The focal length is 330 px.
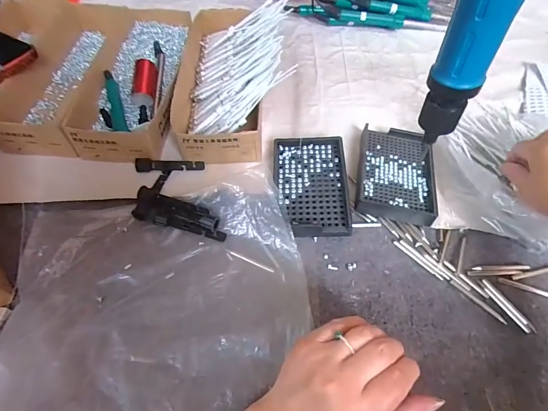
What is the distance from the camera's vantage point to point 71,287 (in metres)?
0.335

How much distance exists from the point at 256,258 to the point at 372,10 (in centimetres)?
52.7

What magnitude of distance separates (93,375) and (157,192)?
19.5 centimetres

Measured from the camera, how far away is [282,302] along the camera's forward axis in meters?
0.337

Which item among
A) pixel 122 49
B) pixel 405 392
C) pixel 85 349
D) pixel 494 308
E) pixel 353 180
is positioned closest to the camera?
pixel 405 392

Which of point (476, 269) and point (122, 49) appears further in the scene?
point (122, 49)

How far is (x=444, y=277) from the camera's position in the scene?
35.7 cm

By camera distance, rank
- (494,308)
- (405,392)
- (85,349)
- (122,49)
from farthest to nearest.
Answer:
(122,49)
(494,308)
(85,349)
(405,392)

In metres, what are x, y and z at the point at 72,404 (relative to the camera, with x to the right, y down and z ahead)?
(-0.169, 0.166, 0.280)

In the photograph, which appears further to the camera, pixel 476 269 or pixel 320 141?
pixel 320 141

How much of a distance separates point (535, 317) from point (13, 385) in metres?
0.482

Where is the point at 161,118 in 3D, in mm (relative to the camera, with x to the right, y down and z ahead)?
(-146, -113, 435)

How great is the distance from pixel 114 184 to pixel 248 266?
0.729ft

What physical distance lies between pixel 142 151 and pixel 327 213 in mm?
244

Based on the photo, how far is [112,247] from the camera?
36.1 cm

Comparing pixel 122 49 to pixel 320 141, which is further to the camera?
pixel 122 49

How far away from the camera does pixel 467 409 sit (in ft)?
0.950

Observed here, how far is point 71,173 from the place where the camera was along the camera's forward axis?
1.388 ft

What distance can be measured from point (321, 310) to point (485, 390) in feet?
0.516

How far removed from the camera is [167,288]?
344mm

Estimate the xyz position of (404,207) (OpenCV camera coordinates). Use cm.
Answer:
(15.1, 0.2, 38.7)

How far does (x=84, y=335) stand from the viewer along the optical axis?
311 mm

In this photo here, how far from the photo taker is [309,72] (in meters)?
0.552
